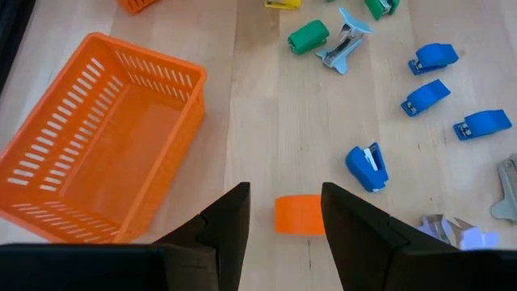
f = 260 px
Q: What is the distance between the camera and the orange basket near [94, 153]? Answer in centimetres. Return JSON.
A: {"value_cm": 24.3}
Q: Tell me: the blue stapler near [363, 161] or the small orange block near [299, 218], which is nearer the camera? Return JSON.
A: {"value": "small orange block"}
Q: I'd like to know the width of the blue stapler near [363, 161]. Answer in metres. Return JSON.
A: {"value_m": 0.027}
